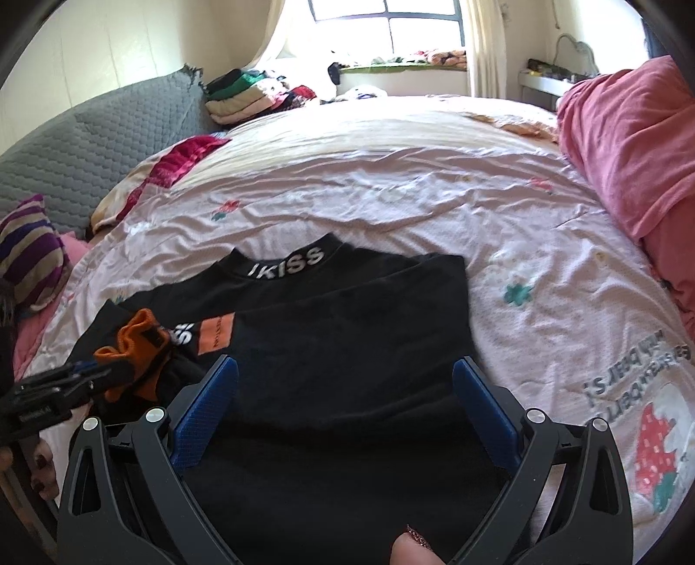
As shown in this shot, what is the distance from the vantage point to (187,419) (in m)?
0.066

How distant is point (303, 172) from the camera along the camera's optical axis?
50.0cm

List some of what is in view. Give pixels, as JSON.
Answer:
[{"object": "cuff", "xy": [139, 343]}, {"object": "bunched pink quilt", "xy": [630, 152]}, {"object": "striped cushion", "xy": [31, 252]}]

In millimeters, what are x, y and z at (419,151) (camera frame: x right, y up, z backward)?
(147, 264, -468)

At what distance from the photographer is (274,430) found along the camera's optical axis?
0.169m

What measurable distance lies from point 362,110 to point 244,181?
75.7cm

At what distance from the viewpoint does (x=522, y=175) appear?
0.382 m

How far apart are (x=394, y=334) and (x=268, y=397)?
115mm

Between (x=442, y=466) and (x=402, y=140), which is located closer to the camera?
(x=442, y=466)

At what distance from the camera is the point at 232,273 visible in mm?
312

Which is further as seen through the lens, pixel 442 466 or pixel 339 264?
pixel 339 264

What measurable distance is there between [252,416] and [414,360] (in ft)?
0.437

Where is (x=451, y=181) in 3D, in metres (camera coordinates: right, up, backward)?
(0.175, 0.172, -0.392)

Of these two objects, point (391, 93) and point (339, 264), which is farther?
point (391, 93)

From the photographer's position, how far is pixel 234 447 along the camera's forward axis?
16.3 centimetres

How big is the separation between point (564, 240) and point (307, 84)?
87.93 inches

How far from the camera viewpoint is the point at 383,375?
193 millimetres

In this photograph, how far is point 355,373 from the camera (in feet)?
0.655
